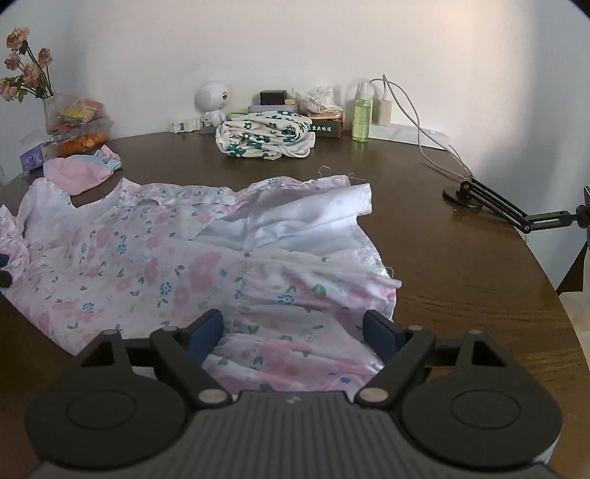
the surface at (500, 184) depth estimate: 558 millimeters.
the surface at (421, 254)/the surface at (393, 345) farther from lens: The surface at (421, 254).
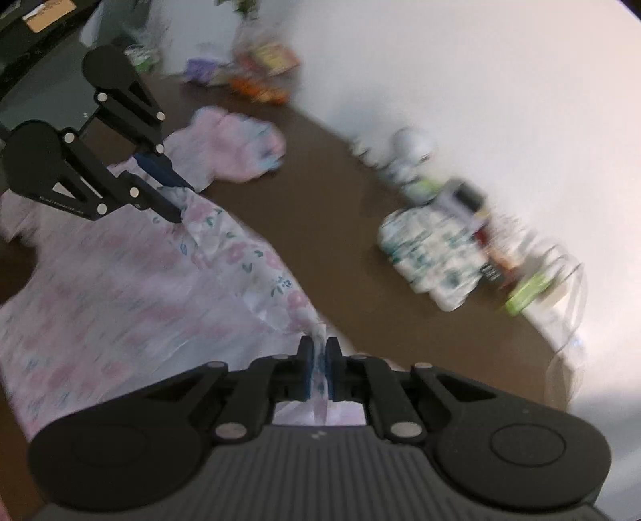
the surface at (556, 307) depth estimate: 432 millimeters.
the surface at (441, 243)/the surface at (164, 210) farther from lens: The surface at (441, 243).
